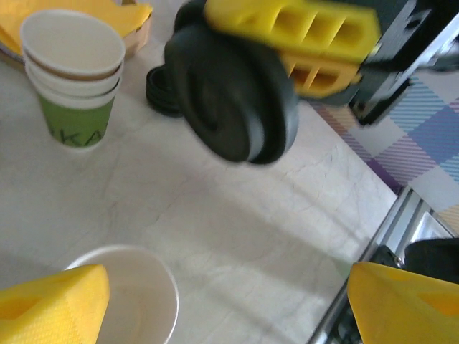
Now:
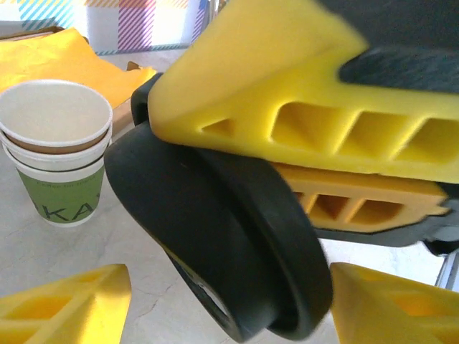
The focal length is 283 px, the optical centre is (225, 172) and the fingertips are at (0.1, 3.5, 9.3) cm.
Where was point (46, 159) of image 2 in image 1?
[68, 85]
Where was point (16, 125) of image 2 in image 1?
[41, 49]
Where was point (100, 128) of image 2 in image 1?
[114, 61]
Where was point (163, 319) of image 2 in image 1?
[165, 229]
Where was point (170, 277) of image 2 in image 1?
[169, 197]
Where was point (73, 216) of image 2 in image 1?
[86, 142]
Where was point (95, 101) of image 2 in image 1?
[109, 35]
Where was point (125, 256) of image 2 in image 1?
[131, 179]
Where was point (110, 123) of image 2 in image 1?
[122, 57]
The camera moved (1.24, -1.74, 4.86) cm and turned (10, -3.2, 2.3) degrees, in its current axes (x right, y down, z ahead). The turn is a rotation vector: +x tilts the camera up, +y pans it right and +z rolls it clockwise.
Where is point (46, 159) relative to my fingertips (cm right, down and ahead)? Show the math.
Match in image 1: (68, 85)
Lens distortion: small
With the camera's turn undone = (68, 85) rotated by (-10, 3.2, -2.3) degrees = (91, 144)
Parallax in x = 91 - 46 = 45 px
Pixels from centre = 91 - 225 = -134 px
Depth = (focal length * move right - pixels from centre * move ahead) / parallax = (283 * 1.24 - (-134) * 4.86) / 45 = (350.92 - (-651.24)) / 45 = 1002.16 / 45 = 22.3 cm
Right of the camera ~ -14.3 cm
Down from the camera ~ -1.1 cm
Offset = (right, down, depth) - fingertips = (-14.3, -1.1, 22.3) - (0.1, 3.5, 9.3) = (-14.4, -4.6, 13.0) cm
Between the fingers? no
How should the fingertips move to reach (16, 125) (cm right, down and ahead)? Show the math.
Match in image 1: (41, 49)
Lens distortion: small
With the camera's turn undone = (41, 49) rotated by (-10, 3.2, -2.3) degrees = (68, 113)
Parallax in x = 68 - 16 = 52 px
Pixels from centre = 68 - 225 = -157 px
Depth = (focal length * move right - pixels from centre * move ahead) / parallax = (283 * 1.24 - (-157) * 4.86) / 52 = (350.92 - (-763.02)) / 52 = 1113.94 / 52 = 21.4 cm
Right of the camera ~ -16.1 cm
Down from the camera ~ -3.7 cm
Offset = (right, down, depth) - fingertips = (-16.1, -3.7, 21.4) - (0.1, 3.5, 9.3) = (-16.2, -7.2, 12.1) cm
Between the fingers? no
